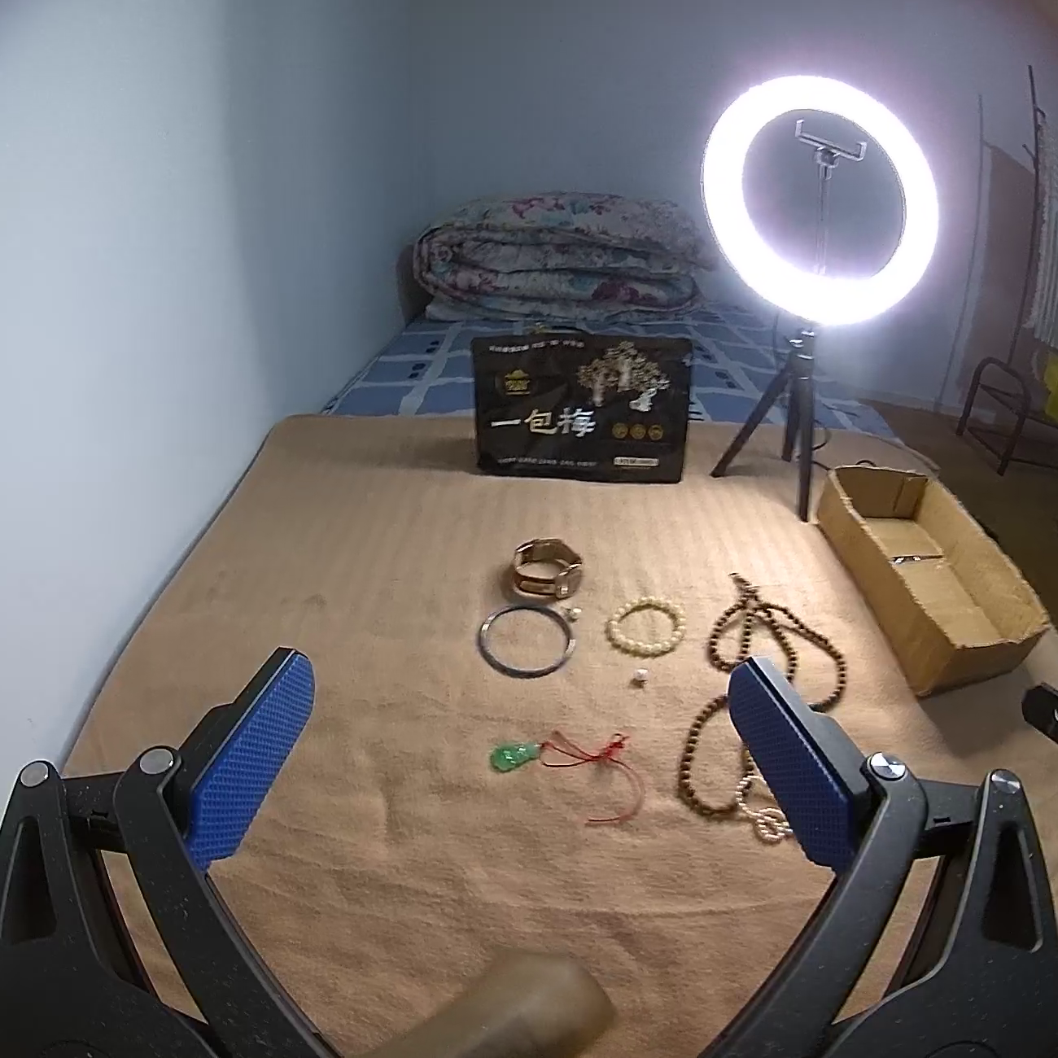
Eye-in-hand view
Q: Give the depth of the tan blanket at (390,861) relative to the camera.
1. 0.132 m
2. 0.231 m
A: 2
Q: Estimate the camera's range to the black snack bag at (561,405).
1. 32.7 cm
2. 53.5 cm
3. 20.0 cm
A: 2
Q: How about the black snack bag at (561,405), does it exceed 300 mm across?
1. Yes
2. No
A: 2
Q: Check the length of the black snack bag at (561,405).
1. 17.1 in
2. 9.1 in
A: 2
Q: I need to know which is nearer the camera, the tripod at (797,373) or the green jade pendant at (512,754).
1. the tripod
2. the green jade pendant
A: 2
